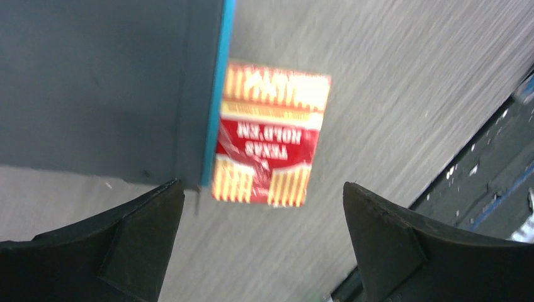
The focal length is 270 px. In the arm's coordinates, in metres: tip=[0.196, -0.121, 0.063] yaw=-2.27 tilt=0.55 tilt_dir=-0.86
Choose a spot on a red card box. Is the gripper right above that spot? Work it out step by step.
Red card box: pixel (271, 135)
Where the gripper would land: (258, 164)
Offset right in the image ≈ 0.008 m
Offset up in the image ≈ 0.020 m
Image right, in the arm's axes = (cos(yaw), sin(yaw)) = (cos(-2.27), sin(-2.27)) = (-0.644, -0.765)
Image up, in the arm's axes = (-sin(yaw), cos(yaw)) = (0.765, -0.644)
Move = offset right × image right + offset up × image up = 0.008 × (-0.644, -0.765) + 0.020 × (0.765, -0.644) = (0.010, -0.019) m
Goal = tip + move = (0.196, -0.121) + (0.010, -0.019) = (0.206, -0.140) m
Distance to move = √(0.010² + (-0.019)²) = 0.021 m
Lined up (within 0.02 m)? 0.021 ≥ 0.02, so no
